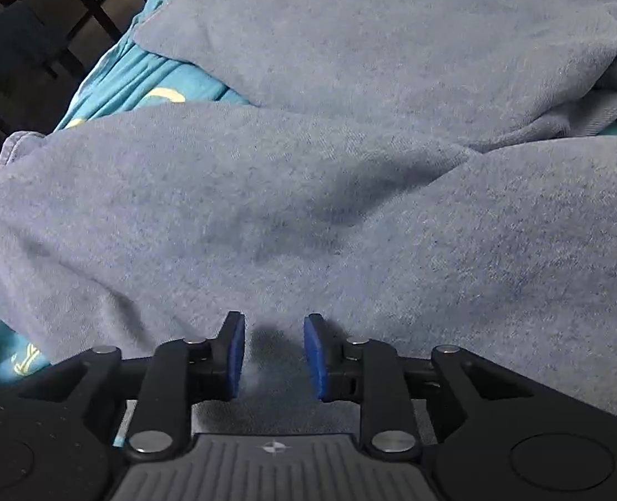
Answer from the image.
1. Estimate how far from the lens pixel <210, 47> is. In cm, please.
27.8 cm.
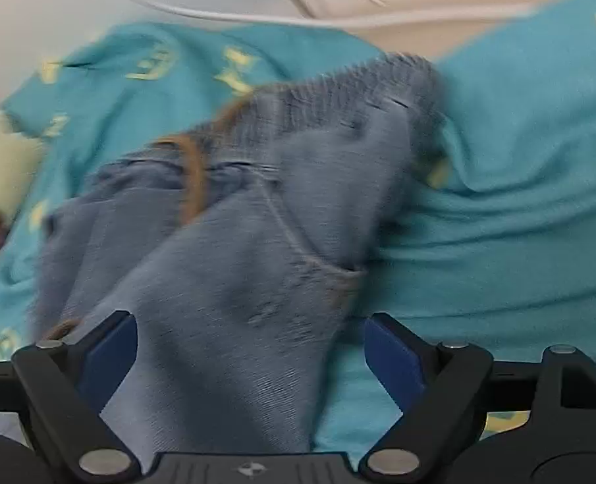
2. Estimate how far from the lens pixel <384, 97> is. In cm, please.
21.4 cm.
